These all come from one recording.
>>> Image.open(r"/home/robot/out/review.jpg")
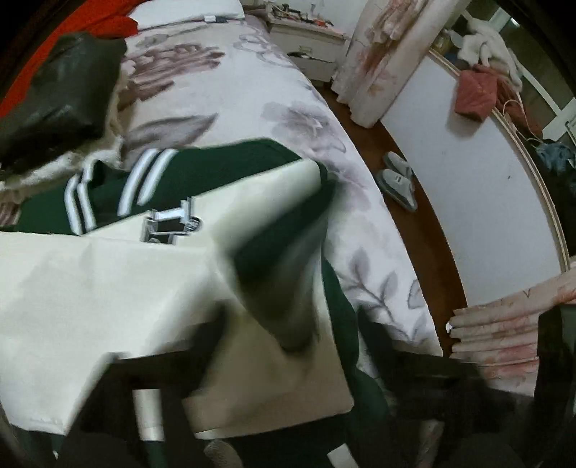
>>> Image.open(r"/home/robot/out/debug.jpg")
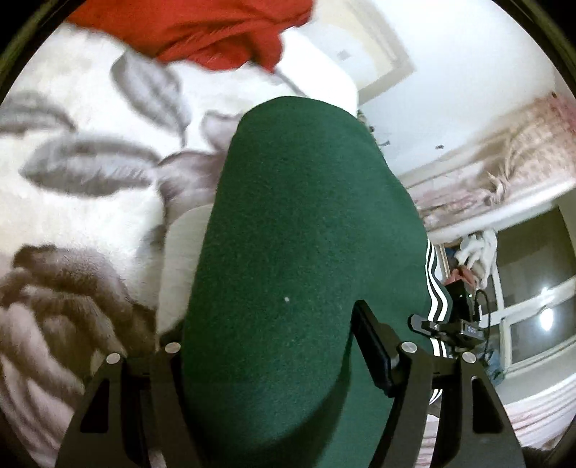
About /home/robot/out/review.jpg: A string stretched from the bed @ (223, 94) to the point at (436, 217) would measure 1056mm.
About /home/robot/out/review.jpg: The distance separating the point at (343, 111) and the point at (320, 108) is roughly 1009mm.
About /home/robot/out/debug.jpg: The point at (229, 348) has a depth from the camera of 66mm.
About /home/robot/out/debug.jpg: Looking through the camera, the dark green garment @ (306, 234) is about 92mm away.
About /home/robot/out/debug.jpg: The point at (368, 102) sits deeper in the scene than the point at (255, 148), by 884mm.
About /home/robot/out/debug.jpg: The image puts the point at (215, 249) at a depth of 85mm.
